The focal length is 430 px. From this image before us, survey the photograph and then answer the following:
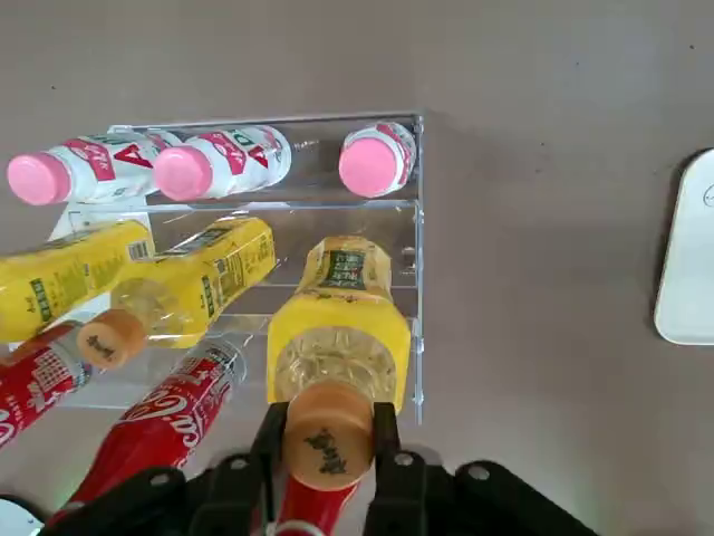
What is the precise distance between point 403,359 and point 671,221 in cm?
43.4

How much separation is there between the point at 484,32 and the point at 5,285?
46.8 centimetres

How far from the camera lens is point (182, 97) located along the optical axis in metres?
0.495

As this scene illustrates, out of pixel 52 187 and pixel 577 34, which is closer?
pixel 52 187

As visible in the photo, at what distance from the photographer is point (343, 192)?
50.0 cm

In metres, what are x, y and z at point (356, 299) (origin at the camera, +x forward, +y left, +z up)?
(0.190, 0.001, -0.013)

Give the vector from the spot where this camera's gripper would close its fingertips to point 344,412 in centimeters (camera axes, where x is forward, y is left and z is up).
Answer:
(-2.5, -0.4, 1.2)

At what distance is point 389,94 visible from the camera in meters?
0.464

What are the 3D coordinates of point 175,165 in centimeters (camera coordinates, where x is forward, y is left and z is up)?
(31.5, 13.4, 7.6)

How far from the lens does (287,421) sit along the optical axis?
13.6cm

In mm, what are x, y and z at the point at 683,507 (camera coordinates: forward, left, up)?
(574, -434, -317)

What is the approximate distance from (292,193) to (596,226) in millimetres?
345

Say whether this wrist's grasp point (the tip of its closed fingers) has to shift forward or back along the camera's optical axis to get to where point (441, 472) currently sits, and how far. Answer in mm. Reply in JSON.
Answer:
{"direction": "back", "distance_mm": 42}

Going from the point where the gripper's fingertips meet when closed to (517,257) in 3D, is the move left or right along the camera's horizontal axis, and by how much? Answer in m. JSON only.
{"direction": "right", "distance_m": 0.193}

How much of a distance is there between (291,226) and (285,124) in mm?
116

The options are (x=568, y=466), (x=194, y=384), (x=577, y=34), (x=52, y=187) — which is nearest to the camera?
(x=194, y=384)

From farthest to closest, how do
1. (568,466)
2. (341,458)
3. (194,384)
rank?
(568,466) > (194,384) > (341,458)

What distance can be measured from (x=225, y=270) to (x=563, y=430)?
48.6 cm

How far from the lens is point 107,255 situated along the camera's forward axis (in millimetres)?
389

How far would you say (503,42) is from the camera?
1.426 feet

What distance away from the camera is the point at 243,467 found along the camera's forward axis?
106mm

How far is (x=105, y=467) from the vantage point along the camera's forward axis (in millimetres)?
242

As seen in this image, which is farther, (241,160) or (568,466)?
(568,466)

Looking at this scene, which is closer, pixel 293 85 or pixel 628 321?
pixel 293 85

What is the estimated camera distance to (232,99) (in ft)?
1.601

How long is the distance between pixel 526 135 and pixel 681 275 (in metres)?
0.236

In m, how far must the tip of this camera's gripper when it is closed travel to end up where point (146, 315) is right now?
0.157
